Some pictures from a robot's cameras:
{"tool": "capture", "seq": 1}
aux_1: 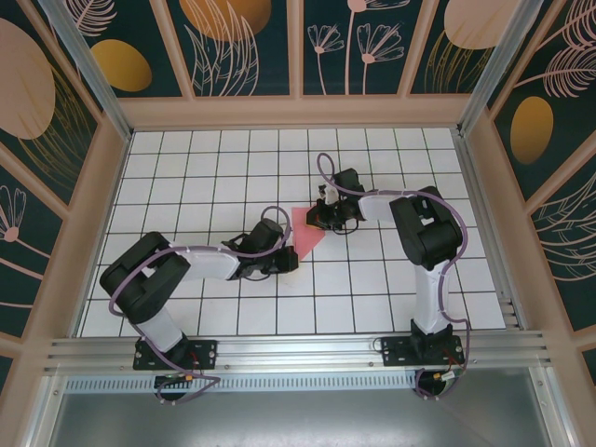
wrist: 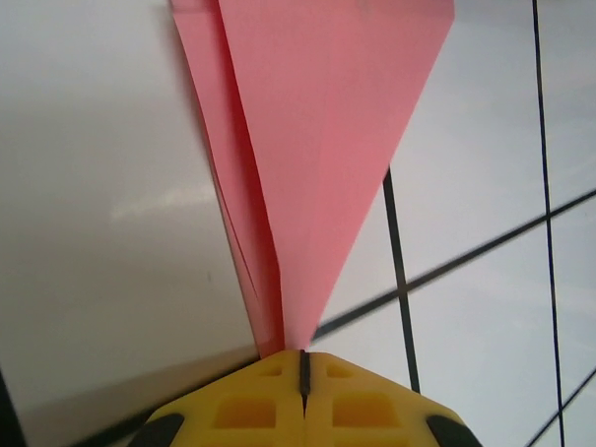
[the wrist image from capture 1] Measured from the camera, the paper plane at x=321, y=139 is 10.1 cm away.
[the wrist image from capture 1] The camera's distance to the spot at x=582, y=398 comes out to 20.7 cm.
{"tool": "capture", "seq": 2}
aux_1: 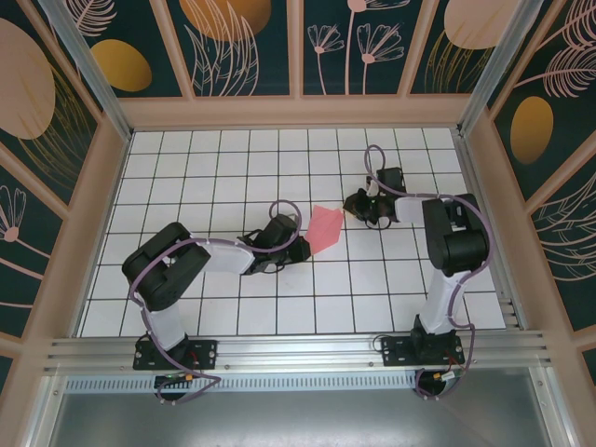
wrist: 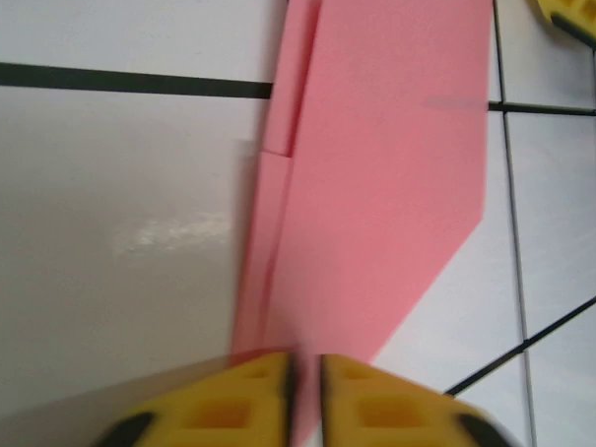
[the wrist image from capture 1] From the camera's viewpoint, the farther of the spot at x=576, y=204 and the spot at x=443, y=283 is the spot at x=576, y=204.
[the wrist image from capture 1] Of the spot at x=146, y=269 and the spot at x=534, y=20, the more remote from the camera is the spot at x=534, y=20.
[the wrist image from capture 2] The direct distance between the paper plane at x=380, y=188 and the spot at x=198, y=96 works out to 5.8 cm.
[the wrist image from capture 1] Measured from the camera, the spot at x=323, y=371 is 8.0 cm away.
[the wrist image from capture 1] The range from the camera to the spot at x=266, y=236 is 9.3 cm.
